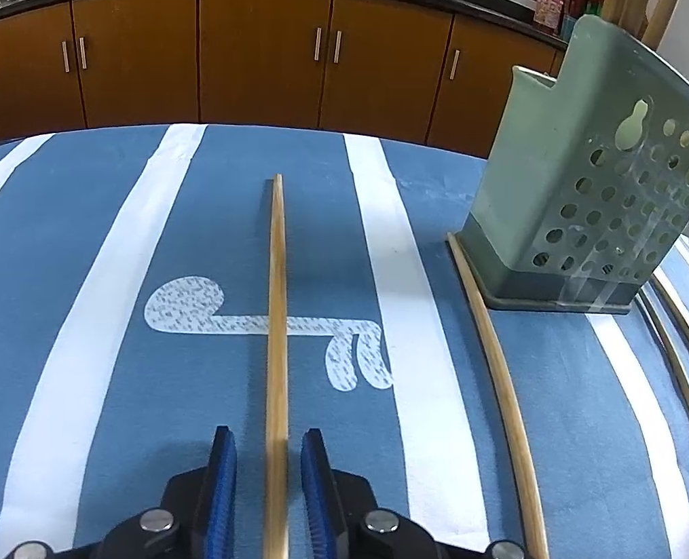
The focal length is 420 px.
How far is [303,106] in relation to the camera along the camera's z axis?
1.235 m

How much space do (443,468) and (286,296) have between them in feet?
0.304

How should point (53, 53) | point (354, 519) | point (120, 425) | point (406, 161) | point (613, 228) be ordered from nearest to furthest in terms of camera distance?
point (354, 519) → point (120, 425) → point (613, 228) → point (406, 161) → point (53, 53)

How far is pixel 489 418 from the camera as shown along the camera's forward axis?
14.7 cm

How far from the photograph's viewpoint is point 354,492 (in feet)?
0.277

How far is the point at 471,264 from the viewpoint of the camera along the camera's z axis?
210mm

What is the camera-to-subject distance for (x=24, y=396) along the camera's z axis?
11.1cm

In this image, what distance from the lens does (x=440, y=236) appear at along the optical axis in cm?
23.1

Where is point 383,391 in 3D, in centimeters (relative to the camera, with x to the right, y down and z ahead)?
(1.5, 4.0, 14.7)

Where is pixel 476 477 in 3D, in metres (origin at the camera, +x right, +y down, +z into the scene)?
(0.048, 0.065, 0.127)

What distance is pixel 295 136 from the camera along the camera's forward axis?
294 millimetres

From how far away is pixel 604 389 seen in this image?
0.172m

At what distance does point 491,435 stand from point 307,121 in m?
1.272

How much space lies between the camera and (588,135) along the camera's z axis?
0.134 meters

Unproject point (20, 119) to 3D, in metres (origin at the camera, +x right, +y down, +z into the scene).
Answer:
(-1.013, -0.589, 0.995)

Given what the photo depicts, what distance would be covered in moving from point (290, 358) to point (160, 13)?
3.993ft

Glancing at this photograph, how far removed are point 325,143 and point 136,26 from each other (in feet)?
3.501

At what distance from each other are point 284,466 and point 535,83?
0.575 feet

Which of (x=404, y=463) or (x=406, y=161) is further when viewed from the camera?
(x=406, y=161)

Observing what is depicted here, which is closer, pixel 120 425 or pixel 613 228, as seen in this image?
pixel 120 425

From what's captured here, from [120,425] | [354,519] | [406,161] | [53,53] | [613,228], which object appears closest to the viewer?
[354,519]

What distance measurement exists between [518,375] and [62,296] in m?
0.200

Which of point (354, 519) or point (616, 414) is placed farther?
point (616, 414)
